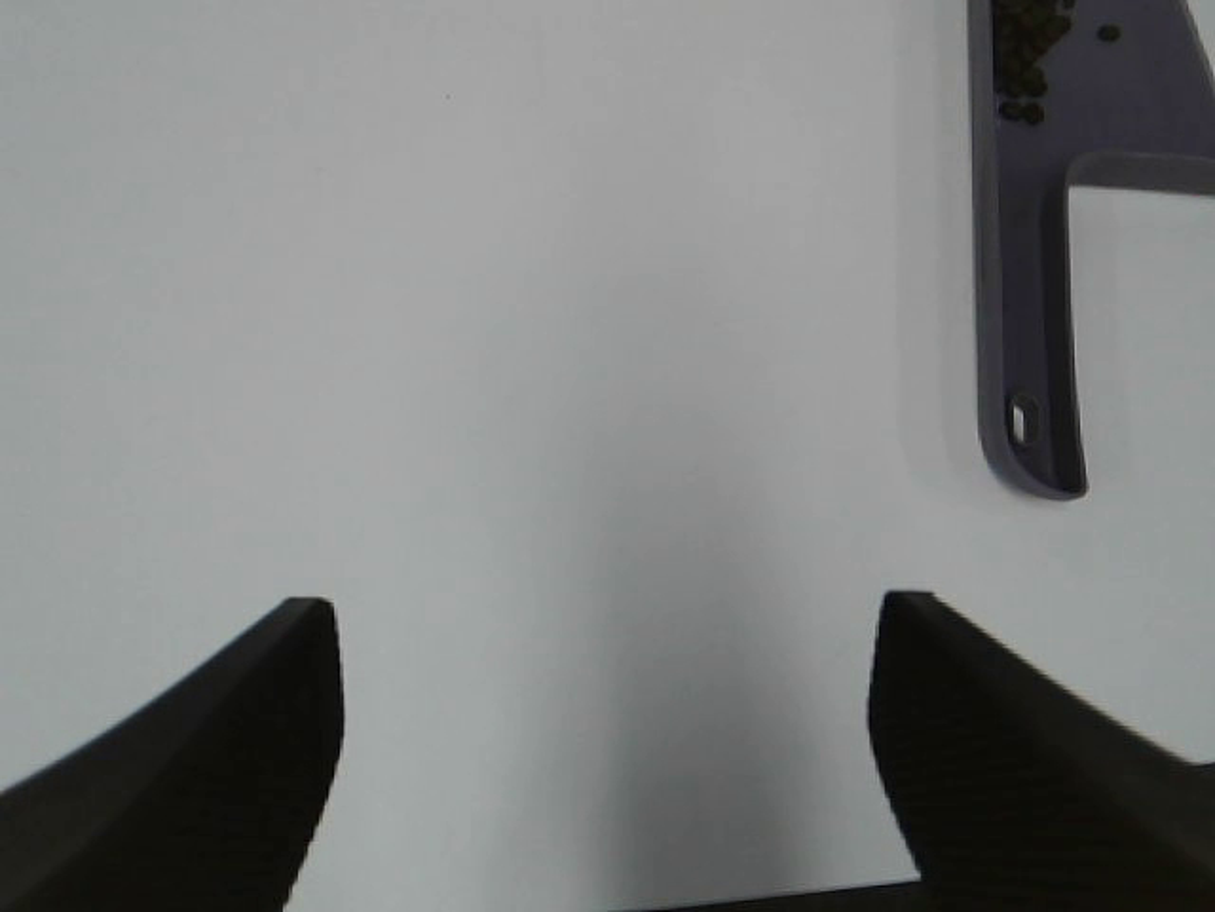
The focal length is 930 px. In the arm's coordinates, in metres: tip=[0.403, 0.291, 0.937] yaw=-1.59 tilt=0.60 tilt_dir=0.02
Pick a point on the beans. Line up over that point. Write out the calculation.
Beans: pixel (1031, 40)
Where the gripper would land: (601, 650)
Gap right in the picture ~ 0.174 m
Gap up in the picture ~ 0.247 m
Picture right, in the arm's axes = (cos(yaw), sin(yaw)) = (cos(-1.59), sin(-1.59)) = (-0.019, -1.000)
Picture up, in the arm's axes = (-sin(yaw), cos(yaw)) = (1.000, -0.019)
Move = gap right * picture right + gap up * picture up = 0.174 * (-0.019, -1.000) + 0.247 * (1.000, -0.019) = (0.244, -0.179) m
Goal = tip + move = (0.403, 0.291) + (0.244, -0.179) = (0.647, 0.112) m
Length of the move = sqrt(0.244**2 + (-0.179)**2) = 0.303 m
Lined up to begin with (within 0.02 m)? 0.303 >= 0.02, so no
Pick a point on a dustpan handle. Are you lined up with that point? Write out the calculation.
Dustpan handle: pixel (1026, 287)
Where the gripper would land: (601, 650)
Gap right in the picture ~ 0.161 m
Gap up in the picture ~ 0.138 m
Picture right, in the arm's axes = (cos(yaw), sin(yaw)) = (cos(-1.59), sin(-1.59)) = (-0.019, -1.000)
Picture up, in the arm's axes = (-sin(yaw), cos(yaw)) = (1.000, -0.019)
Move = gap right * picture right + gap up * picture up = 0.161 * (-0.019, -1.000) + 0.138 * (1.000, -0.019) = (0.135, -0.164) m
Goal = tip + move = (0.403, 0.291) + (0.135, -0.164) = (0.538, 0.127) m
Length of the move = sqrt(0.135**2 + (-0.164)**2) = 0.212 m
Lined up (within 0.02 m)? 0.212 >= 0.02, so no
